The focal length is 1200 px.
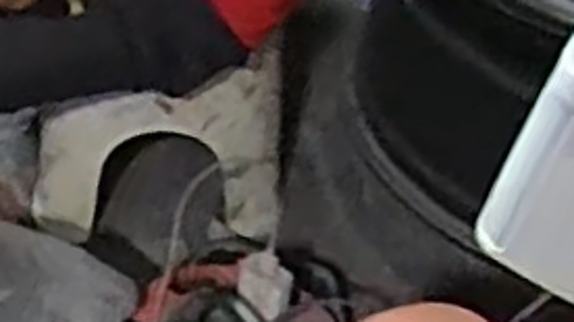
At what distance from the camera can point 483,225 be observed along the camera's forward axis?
0.750 meters

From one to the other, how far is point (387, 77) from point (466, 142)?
0.119 m

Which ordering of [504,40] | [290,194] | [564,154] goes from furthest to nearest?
[290,194]
[504,40]
[564,154]

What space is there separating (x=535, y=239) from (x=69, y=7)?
1.131 ft

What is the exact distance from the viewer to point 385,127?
3.955 ft

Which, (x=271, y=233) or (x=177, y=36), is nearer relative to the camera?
(x=177, y=36)

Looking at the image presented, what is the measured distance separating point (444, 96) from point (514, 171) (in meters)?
0.399

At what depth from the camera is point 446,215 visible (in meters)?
1.145

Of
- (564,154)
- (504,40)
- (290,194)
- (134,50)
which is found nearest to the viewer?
(564,154)

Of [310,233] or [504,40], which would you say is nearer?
[504,40]

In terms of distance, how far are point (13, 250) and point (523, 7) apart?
1.462 ft

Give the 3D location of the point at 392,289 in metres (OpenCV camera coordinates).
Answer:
(0.094, 0.116, 1.103)

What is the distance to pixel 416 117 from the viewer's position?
1.161 m

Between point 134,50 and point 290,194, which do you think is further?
point 290,194

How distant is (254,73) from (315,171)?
0.574ft

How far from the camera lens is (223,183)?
3.635 ft

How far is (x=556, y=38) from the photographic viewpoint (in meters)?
0.953

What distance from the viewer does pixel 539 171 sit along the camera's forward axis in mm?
710

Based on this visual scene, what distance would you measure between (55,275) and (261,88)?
0.775ft

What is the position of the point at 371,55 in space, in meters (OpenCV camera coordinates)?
(0.085, -0.107, 1.214)

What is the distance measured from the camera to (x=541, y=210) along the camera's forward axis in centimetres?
72.2

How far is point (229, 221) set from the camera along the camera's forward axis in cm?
113.0

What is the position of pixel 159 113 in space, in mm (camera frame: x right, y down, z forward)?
(-111, -41, 1037)
